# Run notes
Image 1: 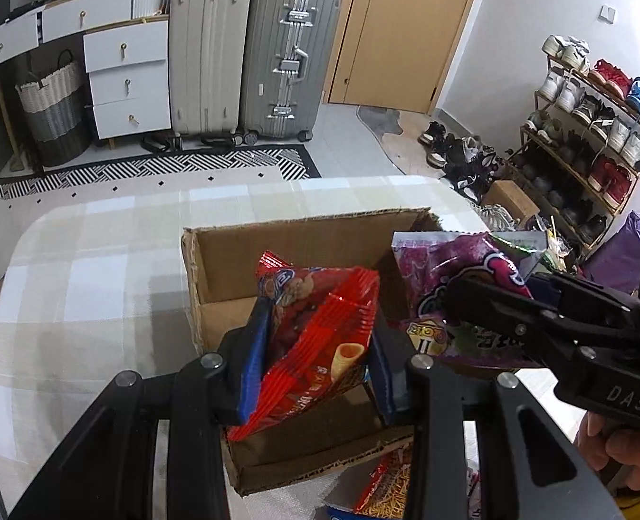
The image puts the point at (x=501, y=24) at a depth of 1454 mm.
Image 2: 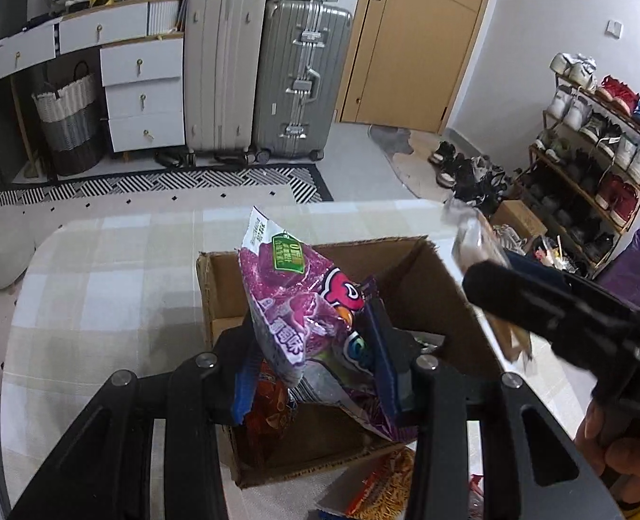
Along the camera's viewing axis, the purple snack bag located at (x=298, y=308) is 112 mm out.
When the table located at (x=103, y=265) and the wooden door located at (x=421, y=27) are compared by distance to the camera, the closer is the table.
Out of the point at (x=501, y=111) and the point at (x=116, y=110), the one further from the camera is the point at (x=501, y=111).
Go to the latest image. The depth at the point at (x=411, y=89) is 1987 mm.
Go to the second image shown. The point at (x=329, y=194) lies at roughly 1289 mm from the camera.
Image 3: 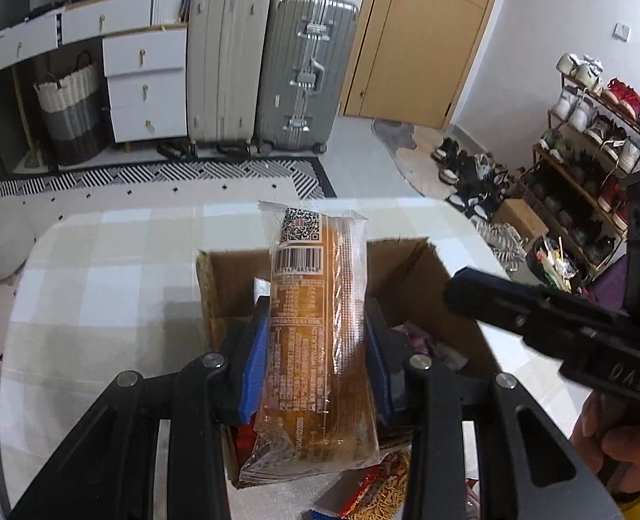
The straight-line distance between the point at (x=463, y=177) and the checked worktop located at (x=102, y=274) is 1898 mm.
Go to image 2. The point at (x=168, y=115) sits 1066 mm from the camera.
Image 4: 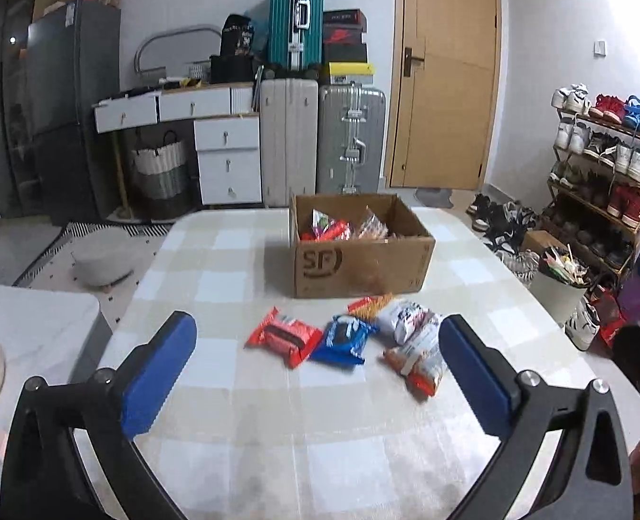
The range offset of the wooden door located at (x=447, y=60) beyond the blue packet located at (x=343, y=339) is 1559 mm.
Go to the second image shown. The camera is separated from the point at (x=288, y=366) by 97 mm.
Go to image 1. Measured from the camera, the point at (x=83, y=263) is 304 mm away.
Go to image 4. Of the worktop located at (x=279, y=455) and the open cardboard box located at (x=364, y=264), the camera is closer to the worktop.
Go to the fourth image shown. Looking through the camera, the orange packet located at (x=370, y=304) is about 439 mm away.
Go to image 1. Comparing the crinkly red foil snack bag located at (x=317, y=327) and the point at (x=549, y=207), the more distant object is the point at (x=549, y=207).
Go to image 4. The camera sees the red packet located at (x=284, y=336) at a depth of 398 mm.
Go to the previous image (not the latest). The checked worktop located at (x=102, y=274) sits 312 mm from the camera.
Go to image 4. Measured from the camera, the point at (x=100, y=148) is 1482 mm away.
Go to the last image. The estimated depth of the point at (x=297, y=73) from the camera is 1404 mm.
